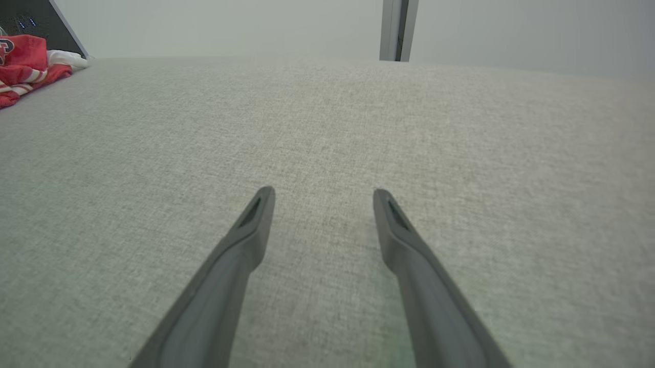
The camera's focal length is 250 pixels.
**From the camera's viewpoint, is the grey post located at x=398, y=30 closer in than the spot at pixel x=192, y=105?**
No.

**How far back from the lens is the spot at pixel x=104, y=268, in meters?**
0.108 m.

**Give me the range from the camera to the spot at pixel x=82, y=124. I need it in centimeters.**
20.0 cm.

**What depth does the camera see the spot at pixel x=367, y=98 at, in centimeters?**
19.3 cm.

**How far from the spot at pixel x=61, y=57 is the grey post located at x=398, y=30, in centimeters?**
54.3 cm.

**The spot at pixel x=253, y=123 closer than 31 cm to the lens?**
Yes.

